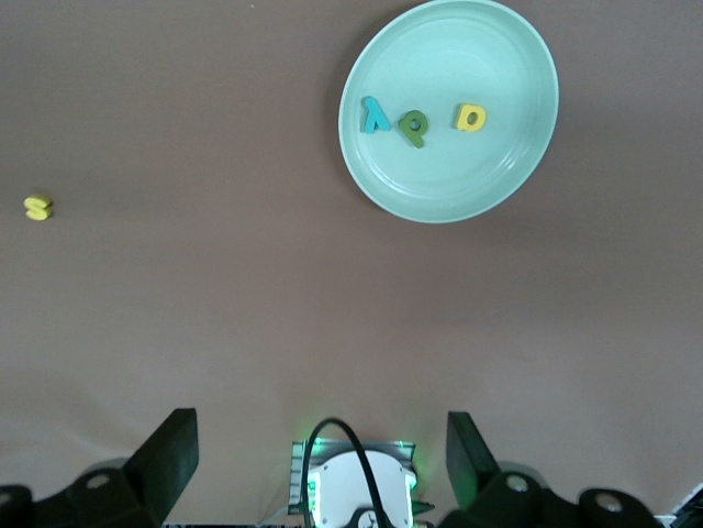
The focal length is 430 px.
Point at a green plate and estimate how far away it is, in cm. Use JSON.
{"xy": [441, 186], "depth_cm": 43.6}
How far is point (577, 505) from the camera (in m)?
0.101
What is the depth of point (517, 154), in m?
0.413
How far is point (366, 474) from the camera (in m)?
0.640
